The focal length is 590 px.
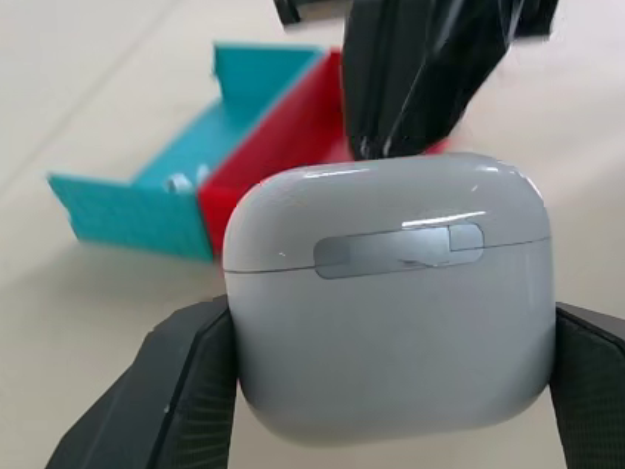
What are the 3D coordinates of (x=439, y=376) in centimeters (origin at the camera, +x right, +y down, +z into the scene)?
(2.0, 2.2, 8.9)

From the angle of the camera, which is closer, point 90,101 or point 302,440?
point 302,440

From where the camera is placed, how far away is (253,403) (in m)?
0.093

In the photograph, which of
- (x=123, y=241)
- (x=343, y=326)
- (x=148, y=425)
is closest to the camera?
(x=148, y=425)

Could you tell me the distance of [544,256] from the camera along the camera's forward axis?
0.295 ft

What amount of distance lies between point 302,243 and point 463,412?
0.037 m

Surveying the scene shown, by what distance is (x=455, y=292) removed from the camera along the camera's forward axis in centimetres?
8.8

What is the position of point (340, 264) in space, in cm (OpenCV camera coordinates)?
(0.4, 0.4, 8.7)

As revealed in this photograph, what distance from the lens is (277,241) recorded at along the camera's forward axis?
8.8 centimetres

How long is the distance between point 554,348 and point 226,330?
0.174ft

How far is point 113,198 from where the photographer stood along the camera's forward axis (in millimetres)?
292

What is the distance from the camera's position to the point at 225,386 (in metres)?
0.090

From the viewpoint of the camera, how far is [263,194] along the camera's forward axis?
91 millimetres

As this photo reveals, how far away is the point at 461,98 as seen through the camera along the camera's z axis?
123mm

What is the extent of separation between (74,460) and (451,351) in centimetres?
5.4

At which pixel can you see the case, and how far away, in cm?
(392, 293), 8.8 cm

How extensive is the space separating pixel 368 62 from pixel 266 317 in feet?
0.191
